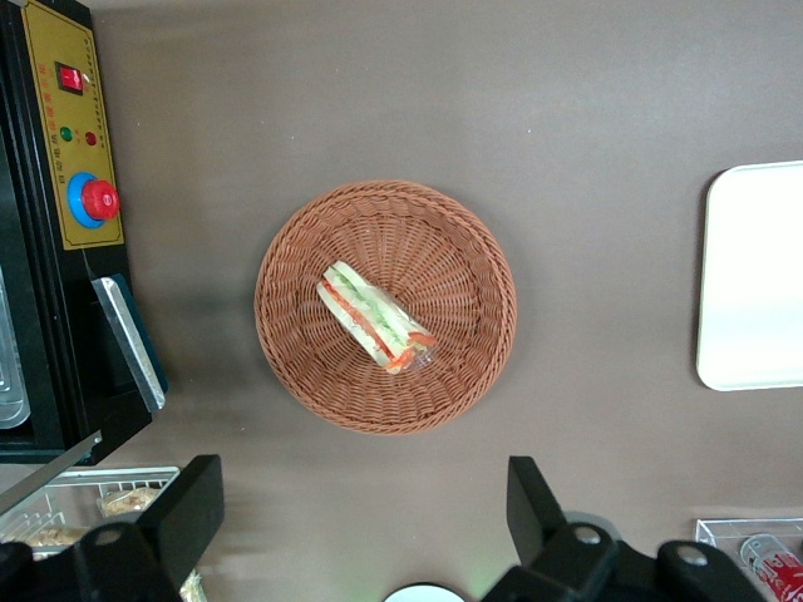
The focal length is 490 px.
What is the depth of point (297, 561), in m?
0.696
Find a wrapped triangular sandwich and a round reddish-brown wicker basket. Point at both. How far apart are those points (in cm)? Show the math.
Wrapped triangular sandwich: at (374, 315), depth ≈ 50.4 cm
Round reddish-brown wicker basket: at (303, 365), depth ≈ 58.8 cm
Gap in the image plane ≈ 11.1 cm
Depth gap = 58.8 − 50.4 = 8.4 cm
Total distance = √(gap in the image plane² + depth gap²) = √(11.1² + 8.4²) = 13.9 cm
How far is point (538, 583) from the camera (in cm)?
8.3
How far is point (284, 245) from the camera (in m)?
0.533
